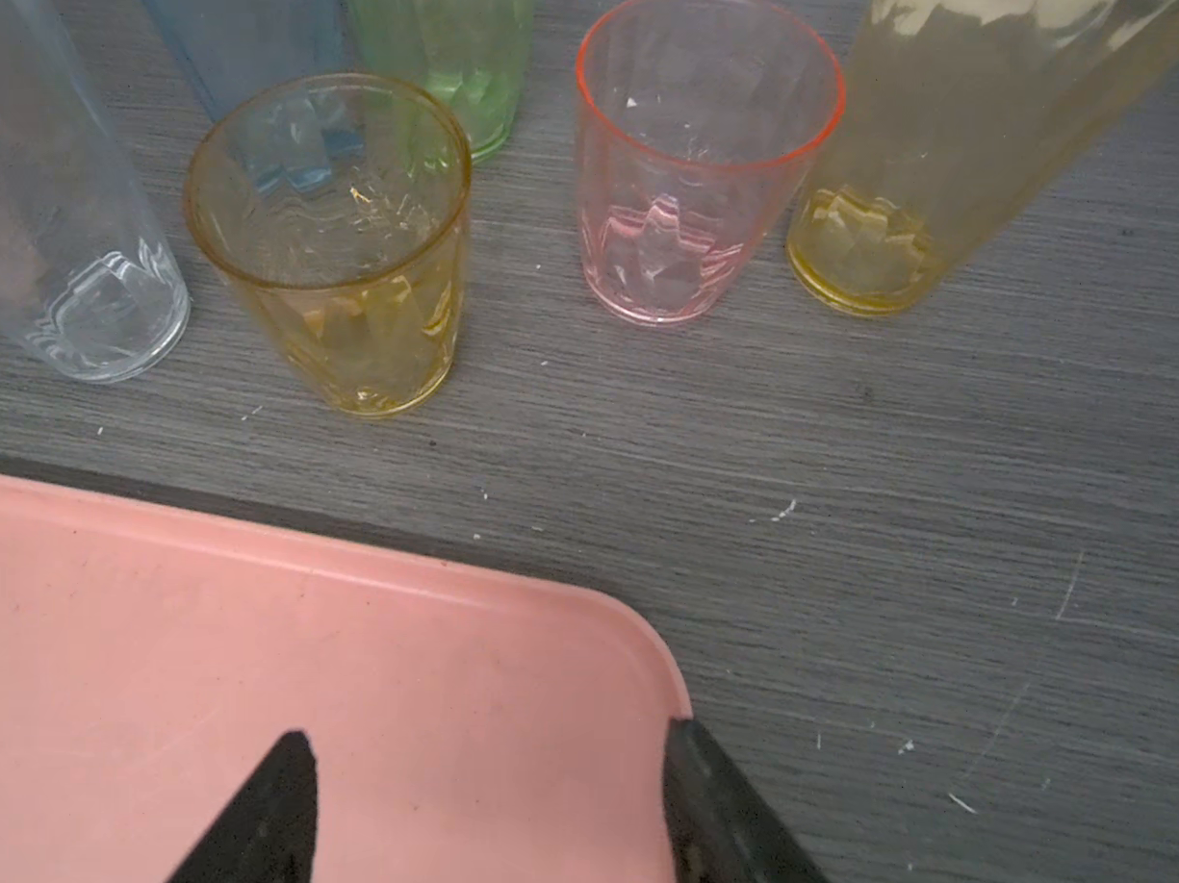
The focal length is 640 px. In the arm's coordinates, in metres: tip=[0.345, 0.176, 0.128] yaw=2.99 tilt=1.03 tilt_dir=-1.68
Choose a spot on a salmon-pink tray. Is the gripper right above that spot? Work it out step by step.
Salmon-pink tray: pixel (28, 669)
Going straight down, the gripper lands at: (513, 781)
Offset right in the image ≈ -0.156 m
Offset up in the image ≈ 0.031 m
Image right, in the arm's axes = (cos(yaw), sin(yaw)) = (cos(2.99), sin(2.99)) = (-0.989, 0.151)
Image up, in the arm's axes = (-sin(yaw), cos(yaw)) = (-0.151, -0.989)
Move = offset right × image right + offset up × image up = -0.156 × (-0.989, 0.151) + 0.031 × (-0.151, -0.989) = (0.150, -0.054) m
New position = tip + move = (0.345, 0.176) + (0.150, -0.054) = (0.495, 0.122) m
Distance to move = √(0.150² + (-0.054)²) = 0.159 m
Lined up (within 0.02 m)? 0.159 ≥ 0.02, so no
